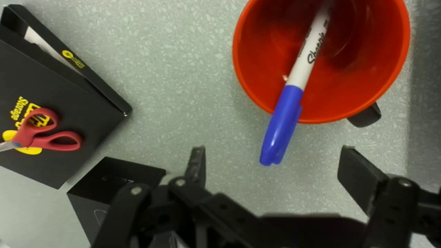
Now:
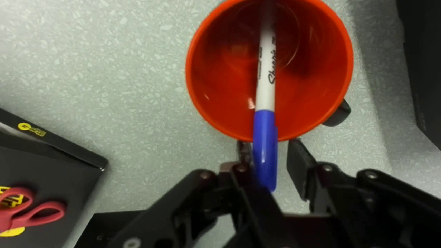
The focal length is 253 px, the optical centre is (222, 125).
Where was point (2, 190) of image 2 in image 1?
[33, 108]
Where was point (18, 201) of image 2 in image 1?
[44, 122]
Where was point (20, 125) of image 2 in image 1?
[64, 52]
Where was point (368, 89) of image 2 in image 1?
[408, 105]
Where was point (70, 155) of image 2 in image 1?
[100, 93]
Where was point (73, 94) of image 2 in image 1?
[119, 35]
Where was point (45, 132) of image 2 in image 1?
[83, 65]
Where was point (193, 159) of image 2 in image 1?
[212, 130]
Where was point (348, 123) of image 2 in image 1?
[376, 134]
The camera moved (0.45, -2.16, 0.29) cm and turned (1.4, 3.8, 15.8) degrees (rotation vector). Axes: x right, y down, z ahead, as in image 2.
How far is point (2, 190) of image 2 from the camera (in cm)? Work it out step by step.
Same point in image 1: (33, 108)
Lens distortion: small
Without the rotation = (33, 108) rotated by (-1.4, -3.8, -15.8) degrees = (9, 171)
Disparity in y = 171 − 190 = -19 px
Pixels from centre = 171 − 125 = 46 px
Depth = (focal length × move down − pixels from centre × move ahead) / disparity = (253 × (-2.16) − 46 × 0.29) / (-19) = (-546.48 − 13.34) / (-19) = -559.82 / (-19) = 29.5 cm
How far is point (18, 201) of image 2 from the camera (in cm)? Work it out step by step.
Same point in image 1: (44, 122)
Lens distortion: small
Without the rotation = (44, 122) rotated by (-1.4, -3.8, -15.8) degrees = (25, 182)
Disparity in y = 182 − 201 = -19 px
Pixels from centre = 182 − 125 = 57 px
Depth = (focal length × move down − pixels from centre × move ahead) / disparity = (253 × (-2.16) − 57 × 0.29) / (-19) = (-546.48 − 16.53) / (-19) = -563.01 / (-19) = 29.6 cm
